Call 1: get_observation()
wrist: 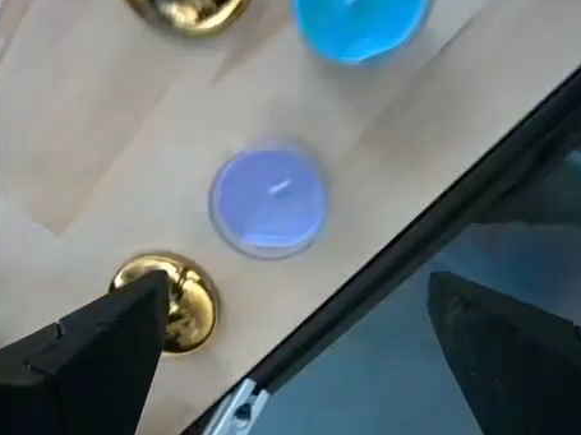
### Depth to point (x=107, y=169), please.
8.6 inches

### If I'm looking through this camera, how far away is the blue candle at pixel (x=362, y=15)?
6.2 inches

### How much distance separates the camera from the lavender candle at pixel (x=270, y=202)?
7.3 inches

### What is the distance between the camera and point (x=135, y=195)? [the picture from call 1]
8.8 inches

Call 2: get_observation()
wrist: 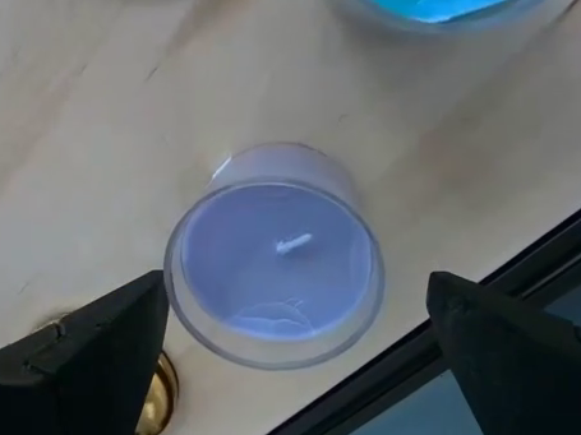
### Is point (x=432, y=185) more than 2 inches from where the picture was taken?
Yes

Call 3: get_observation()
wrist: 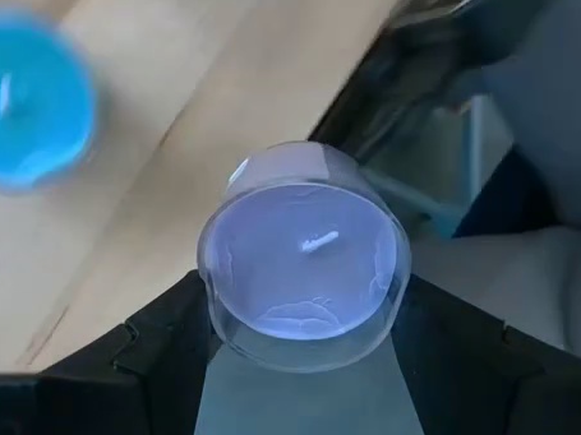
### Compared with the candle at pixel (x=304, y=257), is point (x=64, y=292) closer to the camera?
No

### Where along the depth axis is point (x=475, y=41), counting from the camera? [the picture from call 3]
5.7 inches

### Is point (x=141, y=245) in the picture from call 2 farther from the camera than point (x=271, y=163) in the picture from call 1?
No

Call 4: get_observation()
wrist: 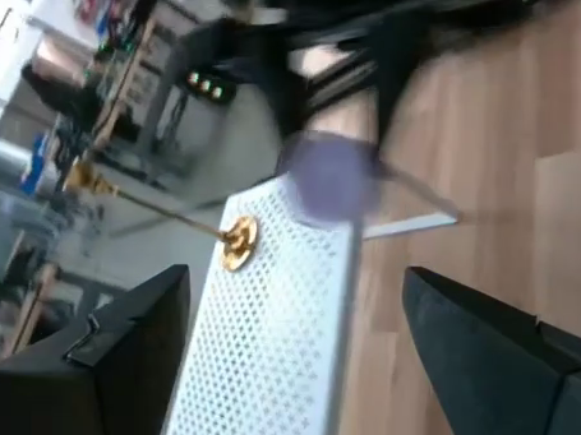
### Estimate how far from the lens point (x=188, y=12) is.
162.9 inches

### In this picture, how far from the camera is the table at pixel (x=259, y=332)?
14.9 inches

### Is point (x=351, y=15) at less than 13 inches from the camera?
Yes

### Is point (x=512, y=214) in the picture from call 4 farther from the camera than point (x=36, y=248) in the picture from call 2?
Yes

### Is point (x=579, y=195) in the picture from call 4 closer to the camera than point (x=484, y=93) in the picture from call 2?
No

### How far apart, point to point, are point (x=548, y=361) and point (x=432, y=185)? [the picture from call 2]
2.8 inches

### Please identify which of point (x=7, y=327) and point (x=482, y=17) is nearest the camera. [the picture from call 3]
Point (x=482, y=17)

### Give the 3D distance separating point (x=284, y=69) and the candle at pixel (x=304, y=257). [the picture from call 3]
4.2 inches

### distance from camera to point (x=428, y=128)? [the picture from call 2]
4.9 inches

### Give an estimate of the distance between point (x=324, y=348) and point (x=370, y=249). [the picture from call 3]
1.1 inches

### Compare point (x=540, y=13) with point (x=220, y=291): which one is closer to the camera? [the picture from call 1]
Point (x=540, y=13)

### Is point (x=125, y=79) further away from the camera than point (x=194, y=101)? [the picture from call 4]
No

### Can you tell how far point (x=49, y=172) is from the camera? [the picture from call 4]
168.2 inches

